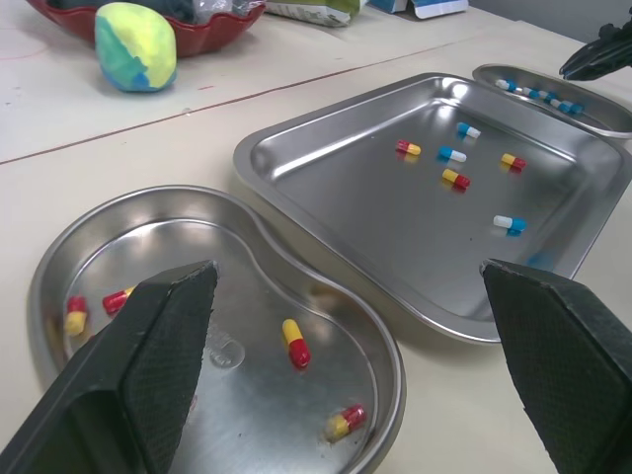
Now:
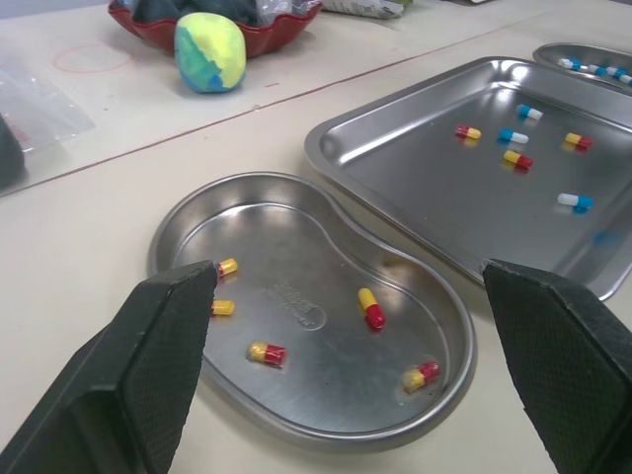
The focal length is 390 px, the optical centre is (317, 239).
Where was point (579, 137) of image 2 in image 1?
[513, 158]
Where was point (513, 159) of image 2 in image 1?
[451, 178]
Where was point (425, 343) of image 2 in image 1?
[352, 382]
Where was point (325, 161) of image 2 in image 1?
[255, 175]
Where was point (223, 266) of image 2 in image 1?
[128, 293]
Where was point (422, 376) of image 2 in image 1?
[346, 423]
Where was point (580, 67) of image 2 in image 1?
[515, 89]
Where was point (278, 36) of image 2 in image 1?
[216, 35]
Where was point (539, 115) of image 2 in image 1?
[477, 133]
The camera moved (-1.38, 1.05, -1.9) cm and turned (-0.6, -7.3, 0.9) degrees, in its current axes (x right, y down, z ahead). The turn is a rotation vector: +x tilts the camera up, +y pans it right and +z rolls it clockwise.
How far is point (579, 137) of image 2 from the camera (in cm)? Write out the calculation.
Same point in image 1: (513, 158)
Lens distortion: small
Without the rotation = (513, 158) rotated by (0.6, 7.3, -0.9) degrees = (579, 144)
Shift in y = 144 − 137 = 7 px, too small to triangulate
Depth ≈ 33.1 cm
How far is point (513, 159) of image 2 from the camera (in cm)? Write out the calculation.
Same point in image 1: (451, 178)
Lens distortion: small
Without the rotation = (451, 178) rotated by (0.6, 7.3, -0.9) degrees = (509, 168)
Shift in y = 168 − 159 = 9 px, too small to triangulate
Depth ≈ 30.6 cm
